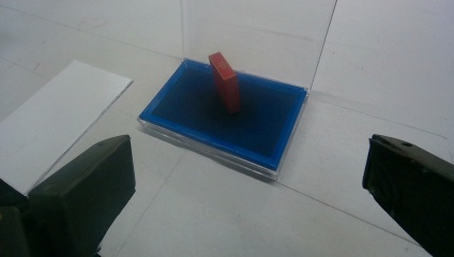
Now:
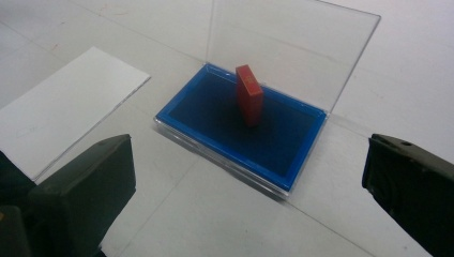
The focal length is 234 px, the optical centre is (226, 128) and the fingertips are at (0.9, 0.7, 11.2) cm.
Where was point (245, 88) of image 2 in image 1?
[219, 74]
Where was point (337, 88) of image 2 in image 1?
[313, 63]
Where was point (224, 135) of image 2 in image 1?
[207, 125]
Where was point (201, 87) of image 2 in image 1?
[181, 83]
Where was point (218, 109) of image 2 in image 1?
[200, 101]
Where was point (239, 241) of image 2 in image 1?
[232, 226]
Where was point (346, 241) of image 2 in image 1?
[339, 212]
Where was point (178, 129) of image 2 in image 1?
[162, 125]
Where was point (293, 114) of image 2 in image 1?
[274, 95]
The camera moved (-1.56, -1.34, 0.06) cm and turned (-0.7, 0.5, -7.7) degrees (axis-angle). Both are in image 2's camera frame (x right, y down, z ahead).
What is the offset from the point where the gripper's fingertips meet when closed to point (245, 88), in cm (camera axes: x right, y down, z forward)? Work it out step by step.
Same point in image 1: (219, 74)
Lens distortion: small
Corrected for the turn = (219, 74) rotated by (0.7, -0.5, 7.7) degrees = (224, 70)
Shift in x = 224 - 245 = -21 px
Pixels from centre = 224 - 226 = -2 px
Depth = (focal length * move right - pixels from centre * move ahead) / shift = (234 * (-1.56) - (-2) * 0.06) / (-21) = (-365.04 - (-0.12)) / (-21) = -364.92 / (-21) = 17.4 cm
Right of the camera = (x - centre x) * depth / focal length = (245 - 226) * 17.4 / 234 = 1.4 cm
Down from the camera = (y - centre y) * depth / focal length = (88 - 128) * 17.4 / 234 = -3.0 cm
From the fingertips = (right, down, depth) - fingertips = (1.4, -3.0, 17.4) - (0.9, 0.7, 11.2) = (0.5, -3.7, 6.2) cm
If I closed now, would that point be between the fingertips? no
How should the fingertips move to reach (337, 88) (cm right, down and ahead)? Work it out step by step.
Same point in image 1: (313, 63)
Lens distortion: small
Corrected for the turn = (313, 63) rotated by (0.7, -0.5, 7.7) degrees = (319, 72)
Shift in x = 319 - 337 = -18 px
Pixels from centre = 319 - 226 = 93 px
Depth = (focal length * move right - pixels from centre * move ahead) / shift = (234 * (-1.56) - 93 * 0.06) / (-18) = (-365.04 - 5.58) / (-18) = -370.62 / (-18) = 20.6 cm
Right of the camera = (x - centre x) * depth / focal length = (337 - 226) * 20.6 / 234 = 9.8 cm
Down from the camera = (y - centre y) * depth / focal length = (88 - 128) * 20.6 / 234 = -3.5 cm
From the fingertips = (right, down, depth) - fingertips = (9.8, -3.5, 20.6) - (0.9, 0.7, 11.2) = (8.9, -4.2, 9.4) cm
If I closed now, would that point be between the fingertips? no
